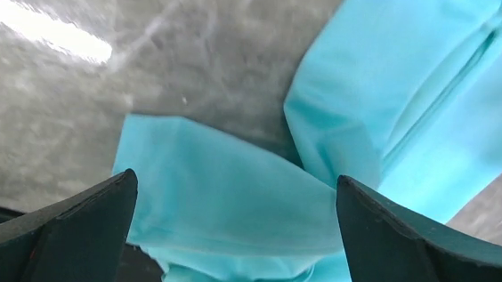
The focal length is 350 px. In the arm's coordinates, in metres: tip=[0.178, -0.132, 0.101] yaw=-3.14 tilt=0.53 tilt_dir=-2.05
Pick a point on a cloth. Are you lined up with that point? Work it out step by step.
Cloth: at (411, 101)
Spot straight below the gripper: (204, 111)
Error right in the image ≈ 0.157 m
Error up in the image ≈ -0.002 m
Image right, in the arm's axes = (cos(yaw), sin(yaw)) = (cos(-3.14), sin(-3.14)) = (-1.000, -0.002)
Image up, in the arm's axes = (-sin(yaw), cos(yaw)) = (0.002, -1.000)
Move = error right × image right + error up × image up = 0.157 × (-1.000, -0.002) + (-0.002) × (0.002, -1.000) = (-0.157, 0.002) m
New position = tip + move = (0.178, -0.132) + (-0.157, 0.002) = (0.021, -0.130) m
Distance to move = √((-0.157)² + 0.002²) = 0.157 m
Lined up (within 0.02 m)? 0.157 ≥ 0.02, so no
